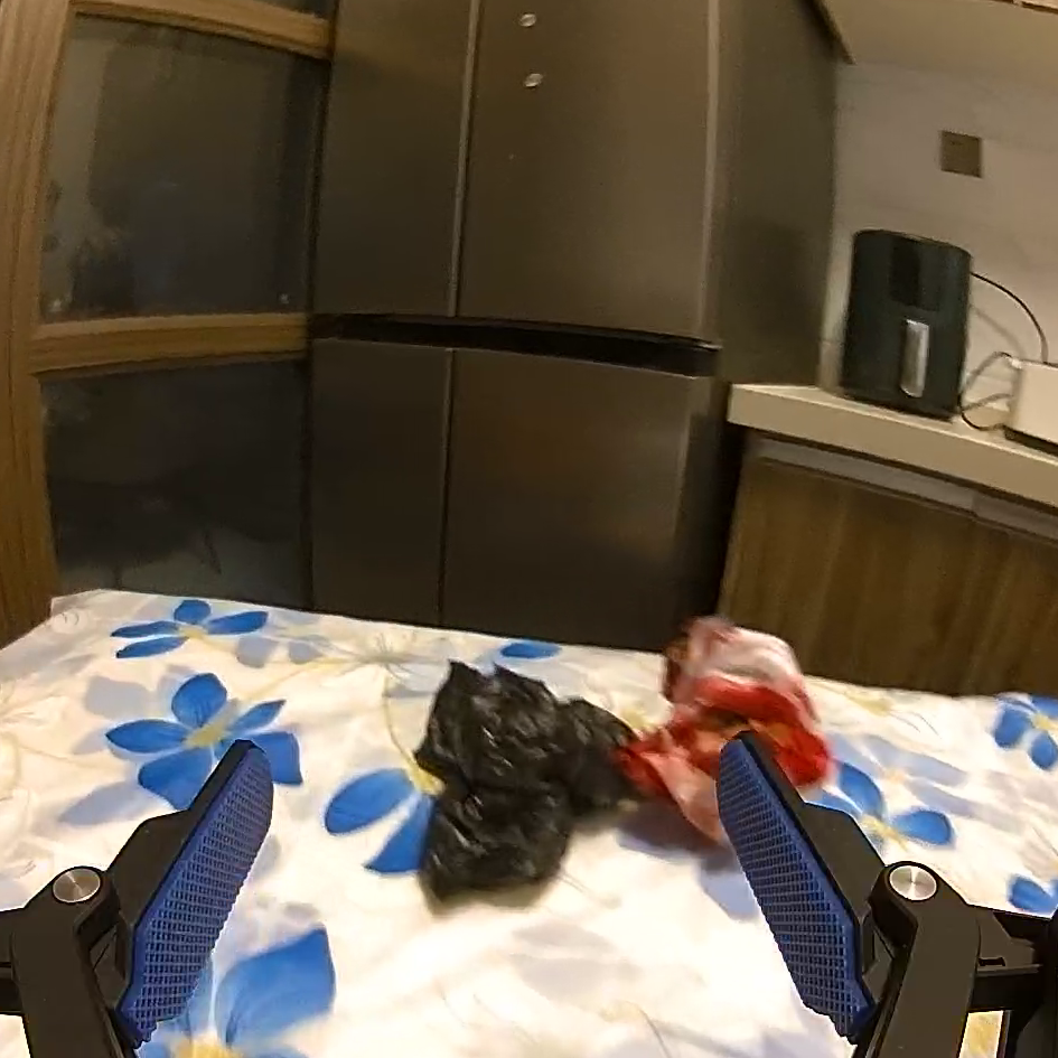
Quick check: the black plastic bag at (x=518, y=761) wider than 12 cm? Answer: Nope
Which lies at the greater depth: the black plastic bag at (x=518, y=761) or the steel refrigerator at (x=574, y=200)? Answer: The steel refrigerator
